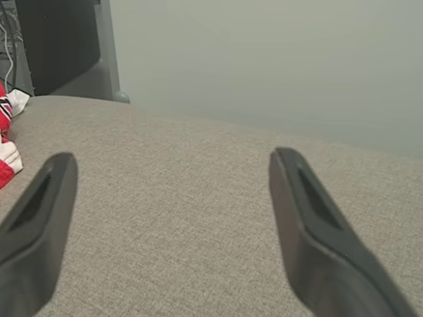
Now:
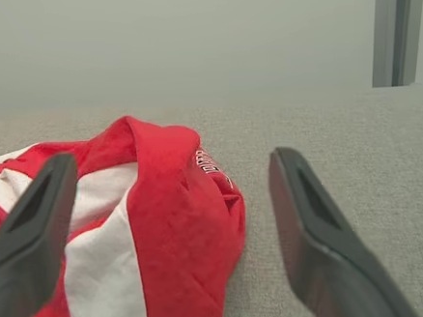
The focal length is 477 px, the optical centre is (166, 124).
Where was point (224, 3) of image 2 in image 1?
out of view
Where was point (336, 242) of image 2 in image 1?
on the gripper
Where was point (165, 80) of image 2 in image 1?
out of view
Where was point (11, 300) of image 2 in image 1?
on the gripper
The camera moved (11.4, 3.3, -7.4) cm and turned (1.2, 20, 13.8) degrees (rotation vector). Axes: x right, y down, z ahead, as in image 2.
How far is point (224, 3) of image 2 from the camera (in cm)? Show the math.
Same point in image 1: out of view, so can't triangulate
Depth ~ 74.4 cm
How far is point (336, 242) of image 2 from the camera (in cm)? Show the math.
Same point in image 1: it moves with the camera, so can't triangulate
Depth ~ 8.0 cm
